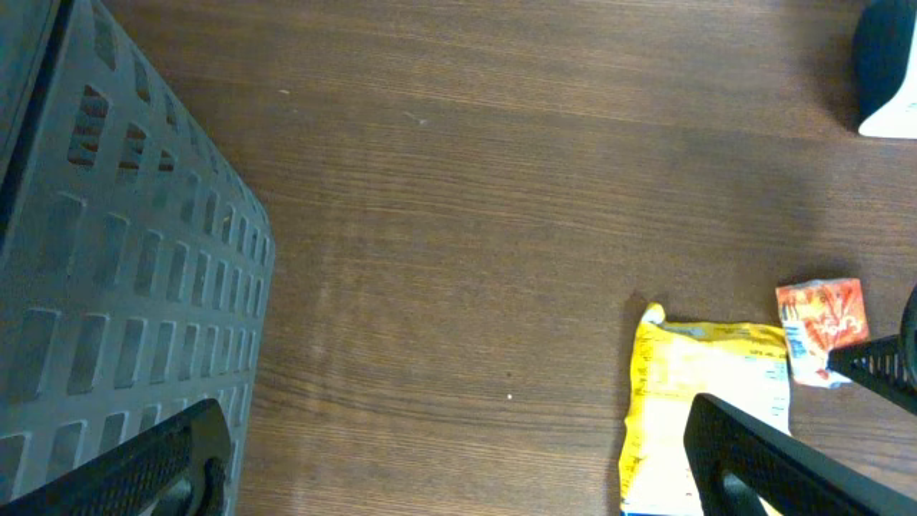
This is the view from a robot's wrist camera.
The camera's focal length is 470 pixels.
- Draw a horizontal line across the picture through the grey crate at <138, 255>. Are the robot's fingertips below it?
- Yes
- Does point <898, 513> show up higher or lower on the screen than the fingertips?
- Lower
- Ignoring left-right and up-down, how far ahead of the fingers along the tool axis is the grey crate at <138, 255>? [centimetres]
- 10.4 cm
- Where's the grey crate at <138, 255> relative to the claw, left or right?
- Left
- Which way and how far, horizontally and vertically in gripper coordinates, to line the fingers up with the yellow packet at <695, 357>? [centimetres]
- 17.6 cm to the right / 14.5 cm down
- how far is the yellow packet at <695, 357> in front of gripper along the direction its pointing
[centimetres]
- 20.7 cm
